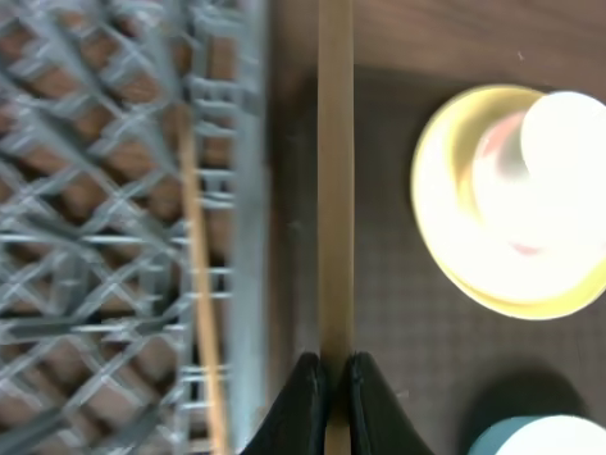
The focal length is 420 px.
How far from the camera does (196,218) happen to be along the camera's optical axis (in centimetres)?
28.2

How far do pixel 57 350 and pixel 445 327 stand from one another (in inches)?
10.25

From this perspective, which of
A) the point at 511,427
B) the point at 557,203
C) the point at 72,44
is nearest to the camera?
the point at 557,203

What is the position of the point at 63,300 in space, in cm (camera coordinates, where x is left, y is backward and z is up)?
(14.6, -26.3, -4.5)

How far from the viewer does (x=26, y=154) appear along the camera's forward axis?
0.943 ft

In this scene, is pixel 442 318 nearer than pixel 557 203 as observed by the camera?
No

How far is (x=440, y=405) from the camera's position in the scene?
11.43 inches

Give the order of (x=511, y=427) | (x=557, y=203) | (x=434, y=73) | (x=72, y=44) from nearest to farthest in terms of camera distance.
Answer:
(x=557, y=203) → (x=511, y=427) → (x=72, y=44) → (x=434, y=73)

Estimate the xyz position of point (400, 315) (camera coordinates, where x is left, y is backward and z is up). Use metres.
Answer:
(-0.071, -0.300, -0.064)

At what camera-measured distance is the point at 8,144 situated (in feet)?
0.93

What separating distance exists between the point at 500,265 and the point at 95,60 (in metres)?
0.33

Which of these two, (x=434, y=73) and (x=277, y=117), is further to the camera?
(x=434, y=73)

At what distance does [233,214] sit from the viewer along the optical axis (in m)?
0.29

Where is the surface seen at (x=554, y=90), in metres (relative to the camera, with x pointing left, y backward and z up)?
(-0.225, -0.356, 0.123)

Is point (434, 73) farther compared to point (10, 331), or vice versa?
point (434, 73)

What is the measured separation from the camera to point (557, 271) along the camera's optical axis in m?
0.31

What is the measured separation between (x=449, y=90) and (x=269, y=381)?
268mm

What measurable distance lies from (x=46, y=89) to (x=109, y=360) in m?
0.19

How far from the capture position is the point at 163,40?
31.0cm

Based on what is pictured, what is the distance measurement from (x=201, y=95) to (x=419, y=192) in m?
0.17

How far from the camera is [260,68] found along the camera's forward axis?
0.32 m

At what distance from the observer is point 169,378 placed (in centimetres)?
27.0

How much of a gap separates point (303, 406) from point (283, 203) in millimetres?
239
